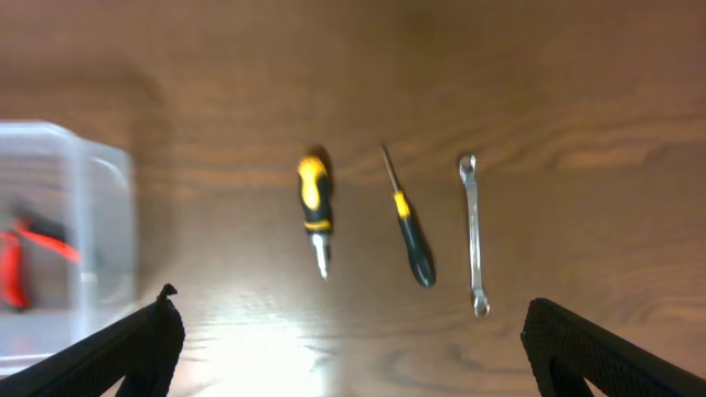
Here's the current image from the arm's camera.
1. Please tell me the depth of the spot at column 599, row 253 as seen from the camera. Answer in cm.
38.7
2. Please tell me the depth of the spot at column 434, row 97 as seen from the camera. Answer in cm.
37.4
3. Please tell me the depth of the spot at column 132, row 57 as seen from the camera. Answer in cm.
35.9
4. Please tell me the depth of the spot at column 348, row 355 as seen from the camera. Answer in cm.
37.9
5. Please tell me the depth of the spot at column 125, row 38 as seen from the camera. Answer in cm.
35.8
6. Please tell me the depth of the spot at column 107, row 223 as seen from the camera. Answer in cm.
36.2
